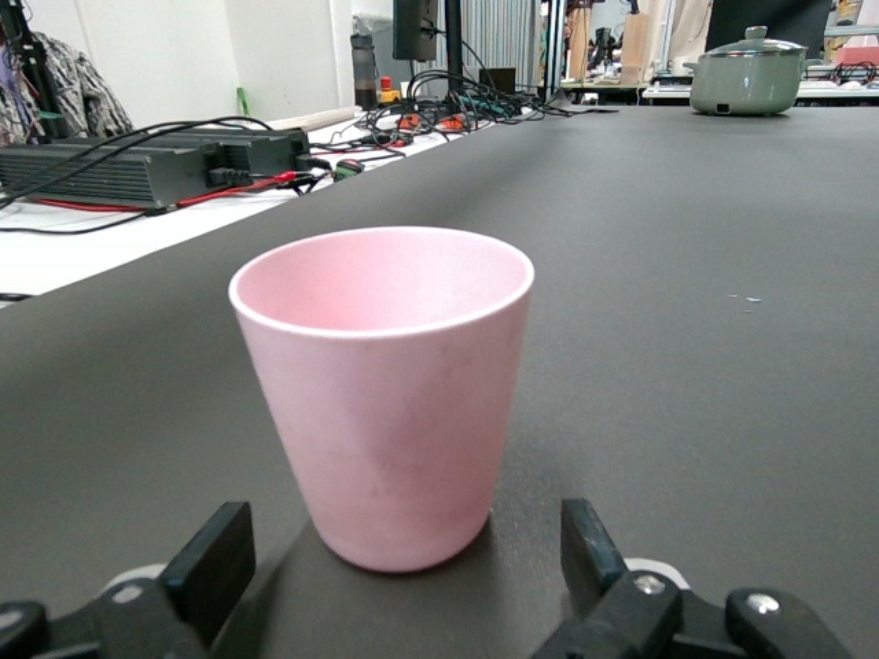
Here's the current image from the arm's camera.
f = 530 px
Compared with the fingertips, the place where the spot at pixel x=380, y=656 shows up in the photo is lower.
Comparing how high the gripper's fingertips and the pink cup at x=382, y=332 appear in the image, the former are lower.
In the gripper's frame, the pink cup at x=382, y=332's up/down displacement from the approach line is 2.7 in up.
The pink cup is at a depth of 4.1 in.
